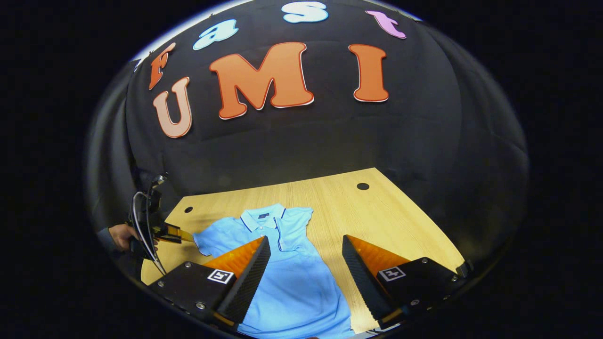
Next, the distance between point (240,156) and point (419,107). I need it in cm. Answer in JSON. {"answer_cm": 82.6}
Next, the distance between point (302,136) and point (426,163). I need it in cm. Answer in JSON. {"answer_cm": 61.3}
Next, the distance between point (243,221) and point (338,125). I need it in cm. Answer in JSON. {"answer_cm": 52.2}
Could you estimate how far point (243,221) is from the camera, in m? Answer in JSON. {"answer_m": 0.469}
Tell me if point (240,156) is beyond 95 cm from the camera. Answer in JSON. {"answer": false}
